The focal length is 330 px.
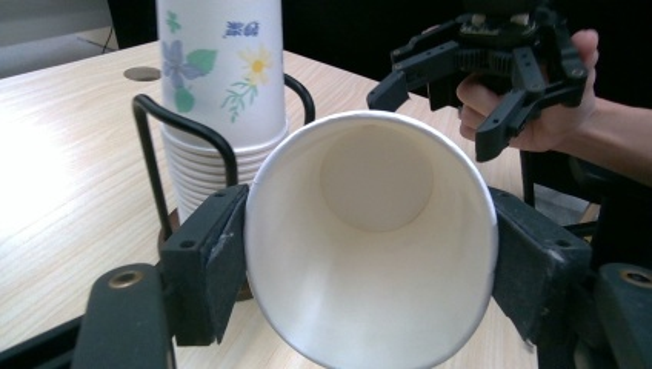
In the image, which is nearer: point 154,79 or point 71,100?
point 71,100

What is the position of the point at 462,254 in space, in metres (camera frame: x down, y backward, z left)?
(0.018, -0.087, -0.035)

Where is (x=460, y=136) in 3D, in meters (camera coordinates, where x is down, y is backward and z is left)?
(-0.071, -0.488, -0.196)

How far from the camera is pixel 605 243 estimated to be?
0.417 m

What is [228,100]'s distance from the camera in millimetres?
158

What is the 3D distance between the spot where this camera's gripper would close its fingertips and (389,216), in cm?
1.3

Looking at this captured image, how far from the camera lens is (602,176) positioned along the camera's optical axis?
0.362 m

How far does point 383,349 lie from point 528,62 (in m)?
0.203

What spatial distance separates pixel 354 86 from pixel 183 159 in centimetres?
42.6

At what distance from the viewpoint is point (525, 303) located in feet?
0.213

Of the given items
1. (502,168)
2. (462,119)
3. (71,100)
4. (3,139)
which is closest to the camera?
(462,119)

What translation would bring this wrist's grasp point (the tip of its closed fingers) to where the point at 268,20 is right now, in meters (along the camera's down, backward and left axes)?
(-0.082, -0.038, 0.036)

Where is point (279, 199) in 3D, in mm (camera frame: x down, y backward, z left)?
(4, -91, 13)

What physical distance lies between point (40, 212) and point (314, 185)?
261 mm

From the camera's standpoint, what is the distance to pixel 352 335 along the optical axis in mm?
90

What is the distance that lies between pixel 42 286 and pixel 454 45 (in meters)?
0.323

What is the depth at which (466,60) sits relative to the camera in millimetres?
240

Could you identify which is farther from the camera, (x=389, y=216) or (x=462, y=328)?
(x=389, y=216)

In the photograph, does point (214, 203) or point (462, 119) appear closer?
point (214, 203)

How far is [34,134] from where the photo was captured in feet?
1.057

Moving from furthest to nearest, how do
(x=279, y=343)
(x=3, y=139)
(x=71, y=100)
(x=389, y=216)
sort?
(x=71, y=100) > (x=3, y=139) > (x=279, y=343) > (x=389, y=216)

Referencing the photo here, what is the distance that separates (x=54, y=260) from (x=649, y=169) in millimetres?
497

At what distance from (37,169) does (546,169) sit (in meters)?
1.817

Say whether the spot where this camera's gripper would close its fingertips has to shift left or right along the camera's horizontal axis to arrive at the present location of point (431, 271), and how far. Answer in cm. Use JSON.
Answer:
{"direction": "right", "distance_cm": 2.1}

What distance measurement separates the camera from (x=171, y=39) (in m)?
0.146

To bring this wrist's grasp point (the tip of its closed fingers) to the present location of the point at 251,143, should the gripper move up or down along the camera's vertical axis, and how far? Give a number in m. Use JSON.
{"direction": "up", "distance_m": 0.029}

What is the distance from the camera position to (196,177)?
0.183 m
